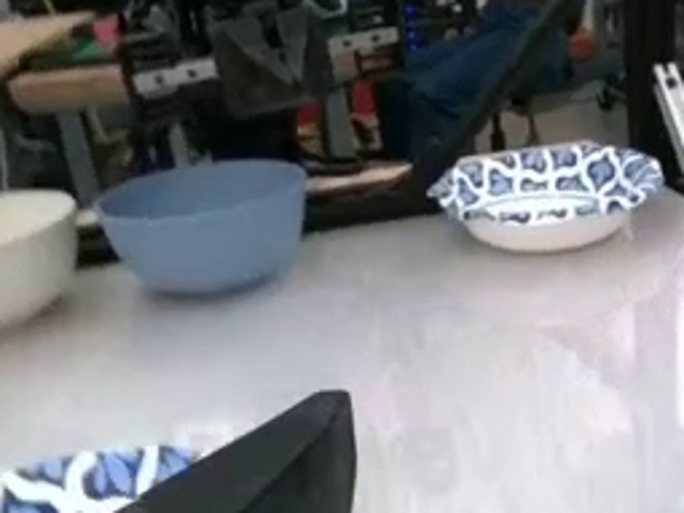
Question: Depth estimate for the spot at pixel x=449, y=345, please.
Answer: 558 mm, roughly.

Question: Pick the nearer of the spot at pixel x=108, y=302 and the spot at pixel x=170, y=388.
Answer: The nearer one is the spot at pixel x=170, y=388.

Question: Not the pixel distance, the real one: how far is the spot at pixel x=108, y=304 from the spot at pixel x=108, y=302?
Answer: Approximately 2 mm.

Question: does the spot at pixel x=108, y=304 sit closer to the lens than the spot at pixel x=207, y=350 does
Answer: no

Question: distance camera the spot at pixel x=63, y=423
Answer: Estimated at 515 mm.

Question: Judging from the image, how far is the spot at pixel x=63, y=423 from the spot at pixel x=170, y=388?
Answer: Roughly 61 mm.

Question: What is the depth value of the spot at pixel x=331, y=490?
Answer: Looks like 96 mm.

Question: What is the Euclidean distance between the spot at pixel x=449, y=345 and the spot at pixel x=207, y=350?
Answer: approx 158 mm

